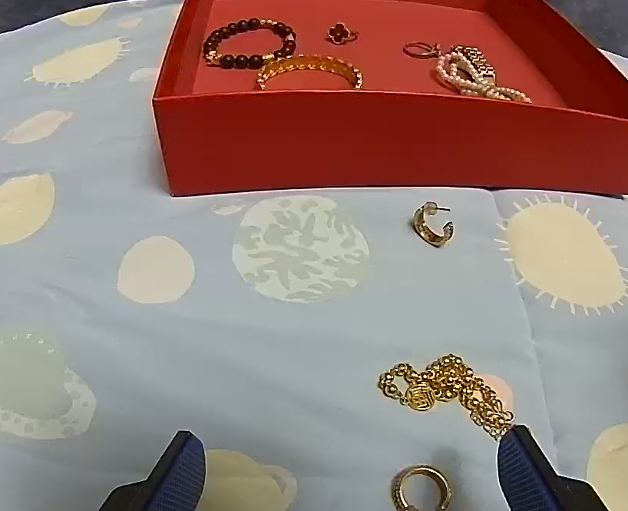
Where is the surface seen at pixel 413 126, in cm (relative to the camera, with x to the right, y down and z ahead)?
(3.8, -5.1, 18.0)

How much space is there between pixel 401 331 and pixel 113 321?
101 mm

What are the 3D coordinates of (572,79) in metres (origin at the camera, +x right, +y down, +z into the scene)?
(0.164, -0.120, 0.263)

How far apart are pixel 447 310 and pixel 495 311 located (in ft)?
0.066

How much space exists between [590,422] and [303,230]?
13.1cm

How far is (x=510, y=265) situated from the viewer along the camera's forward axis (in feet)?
0.606

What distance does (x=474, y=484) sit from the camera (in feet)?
0.419

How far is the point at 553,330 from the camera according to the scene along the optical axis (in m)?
0.166

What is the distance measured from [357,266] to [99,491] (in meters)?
0.119

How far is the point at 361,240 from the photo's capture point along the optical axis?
186mm

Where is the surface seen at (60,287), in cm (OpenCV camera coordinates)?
(-9.7, 0.9, 16.2)

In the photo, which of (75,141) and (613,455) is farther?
(75,141)

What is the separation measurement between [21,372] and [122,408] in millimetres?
43

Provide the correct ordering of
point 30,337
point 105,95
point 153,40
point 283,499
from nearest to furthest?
point 283,499 < point 30,337 < point 105,95 < point 153,40

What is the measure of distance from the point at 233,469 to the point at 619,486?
131mm

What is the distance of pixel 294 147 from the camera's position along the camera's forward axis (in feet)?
0.601

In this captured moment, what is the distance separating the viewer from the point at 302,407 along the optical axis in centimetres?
14.2

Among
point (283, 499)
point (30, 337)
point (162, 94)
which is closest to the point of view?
point (283, 499)

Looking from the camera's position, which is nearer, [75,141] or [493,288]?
[493,288]

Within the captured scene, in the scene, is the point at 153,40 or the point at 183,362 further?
the point at 153,40

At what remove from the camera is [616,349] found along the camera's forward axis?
16.2cm

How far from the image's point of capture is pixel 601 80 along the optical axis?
0.234 m

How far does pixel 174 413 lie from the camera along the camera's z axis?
13.7 cm
